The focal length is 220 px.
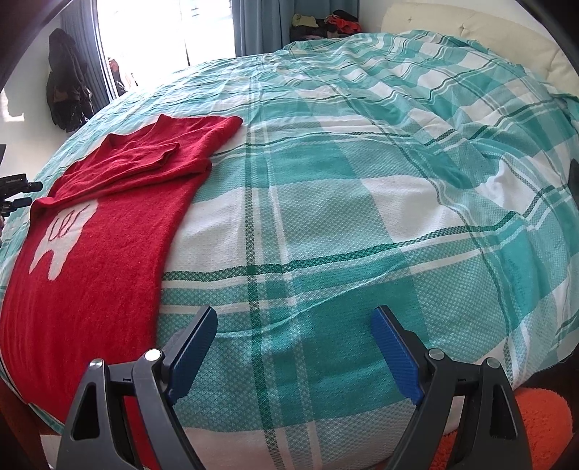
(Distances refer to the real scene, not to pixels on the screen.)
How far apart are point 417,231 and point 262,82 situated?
55.1 centimetres

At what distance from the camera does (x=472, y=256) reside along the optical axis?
0.128 m

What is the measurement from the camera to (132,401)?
77 millimetres

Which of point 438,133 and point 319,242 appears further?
point 438,133

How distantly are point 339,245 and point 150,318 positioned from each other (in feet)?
0.412

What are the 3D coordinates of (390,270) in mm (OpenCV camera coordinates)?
(60, 13, 127)

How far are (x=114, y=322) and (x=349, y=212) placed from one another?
179mm

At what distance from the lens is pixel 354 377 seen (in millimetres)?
97

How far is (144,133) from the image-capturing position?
30.0 cm

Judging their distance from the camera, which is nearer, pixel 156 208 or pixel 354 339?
pixel 354 339

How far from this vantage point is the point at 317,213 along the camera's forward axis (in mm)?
161

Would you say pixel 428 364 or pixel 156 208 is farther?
pixel 156 208

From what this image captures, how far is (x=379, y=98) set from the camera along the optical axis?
1.134 ft

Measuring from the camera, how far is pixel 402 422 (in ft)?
0.268

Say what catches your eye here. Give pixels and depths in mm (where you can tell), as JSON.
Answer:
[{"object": "folded sleeves", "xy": [152, 159], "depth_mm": 221}, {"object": "bedspread", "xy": [344, 202], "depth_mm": 166}, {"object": "white knitted motif", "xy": [60, 238]}, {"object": "orange shaggy rug", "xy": [543, 419]}]

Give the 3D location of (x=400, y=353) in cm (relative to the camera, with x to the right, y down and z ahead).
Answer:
(4.3, 4.2, 7.5)

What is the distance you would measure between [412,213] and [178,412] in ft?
0.679

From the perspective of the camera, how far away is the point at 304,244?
145 mm
